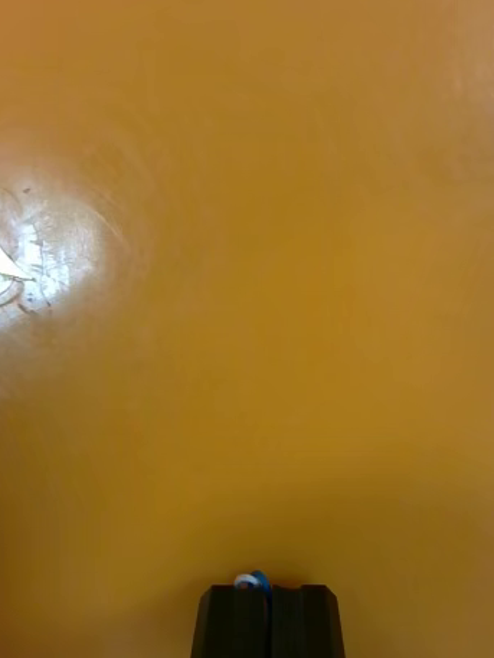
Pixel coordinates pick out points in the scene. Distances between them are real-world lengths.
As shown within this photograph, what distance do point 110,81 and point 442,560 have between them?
9.9cm

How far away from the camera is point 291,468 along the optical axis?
0.10 metres

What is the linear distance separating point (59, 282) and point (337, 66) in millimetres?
57

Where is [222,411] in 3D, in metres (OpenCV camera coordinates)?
(-0.004, 0.014, 0.098)

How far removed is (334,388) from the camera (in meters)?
0.10

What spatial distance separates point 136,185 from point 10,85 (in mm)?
25

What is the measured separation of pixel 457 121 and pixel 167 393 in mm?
65

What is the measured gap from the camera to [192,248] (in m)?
0.09

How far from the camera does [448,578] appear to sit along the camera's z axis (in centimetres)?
10.1

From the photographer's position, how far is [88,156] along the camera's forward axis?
3.62 inches

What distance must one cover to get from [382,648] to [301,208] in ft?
0.27

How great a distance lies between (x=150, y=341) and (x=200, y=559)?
0.135ft

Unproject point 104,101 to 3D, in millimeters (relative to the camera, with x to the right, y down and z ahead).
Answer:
(-22, -36, 90)

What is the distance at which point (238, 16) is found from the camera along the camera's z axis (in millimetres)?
87

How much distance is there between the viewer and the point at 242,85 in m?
0.09

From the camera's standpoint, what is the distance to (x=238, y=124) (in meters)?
0.09

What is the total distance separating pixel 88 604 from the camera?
0.11m

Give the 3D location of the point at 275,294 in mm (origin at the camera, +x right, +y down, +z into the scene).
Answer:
(5, -6, 94)
